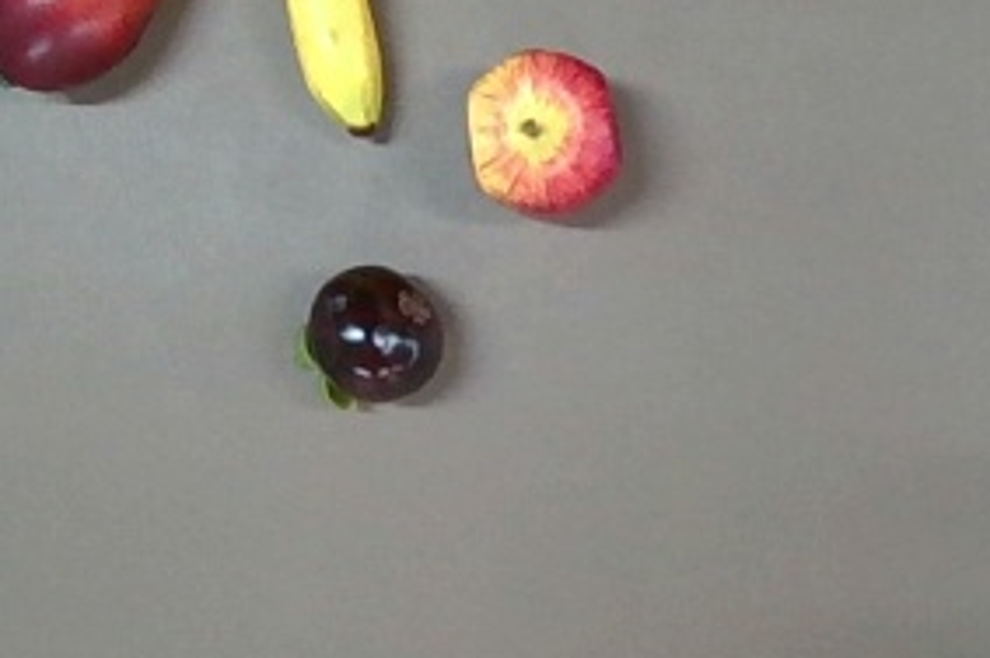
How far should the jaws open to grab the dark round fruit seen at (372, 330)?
0.059m.
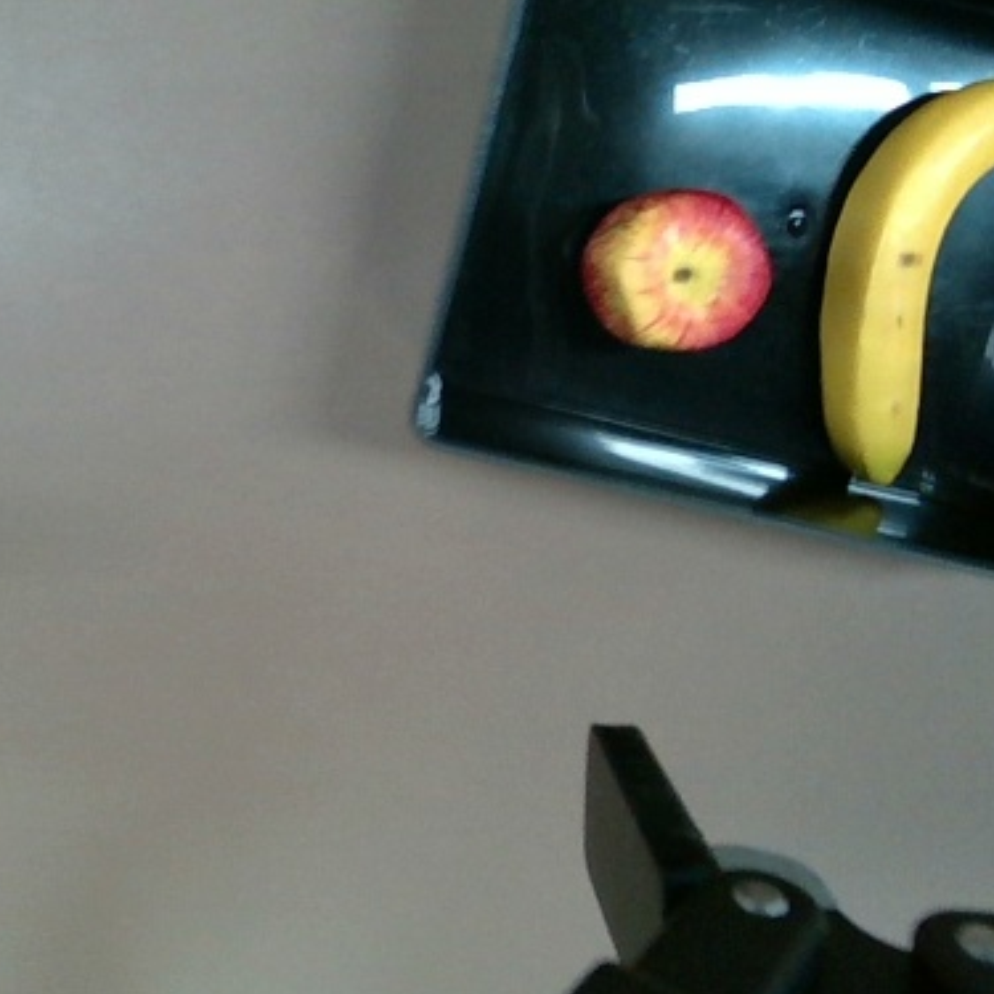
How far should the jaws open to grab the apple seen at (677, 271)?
0.074m.
